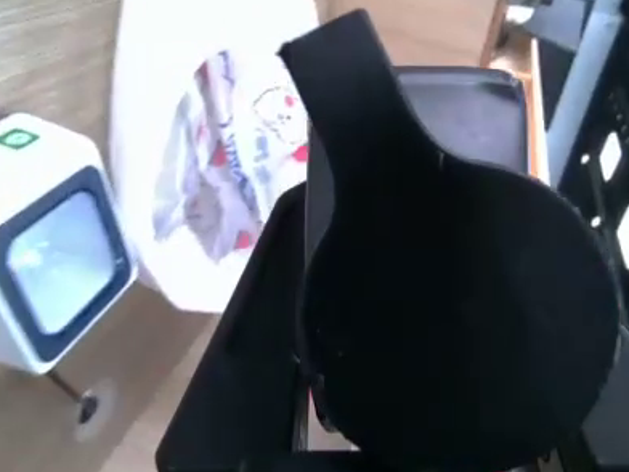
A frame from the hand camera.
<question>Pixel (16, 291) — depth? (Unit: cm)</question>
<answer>27.3 cm.</answer>
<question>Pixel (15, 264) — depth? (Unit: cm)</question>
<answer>26.5 cm.</answer>
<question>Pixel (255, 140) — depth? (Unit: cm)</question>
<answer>54.2 cm.</answer>
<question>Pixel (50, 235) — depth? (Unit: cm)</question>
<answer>27.9 cm.</answer>
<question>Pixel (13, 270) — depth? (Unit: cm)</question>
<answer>26.7 cm.</answer>
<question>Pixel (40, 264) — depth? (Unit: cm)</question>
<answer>27.9 cm.</answer>
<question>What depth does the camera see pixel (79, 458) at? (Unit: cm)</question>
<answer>48.7 cm, roughly.</answer>
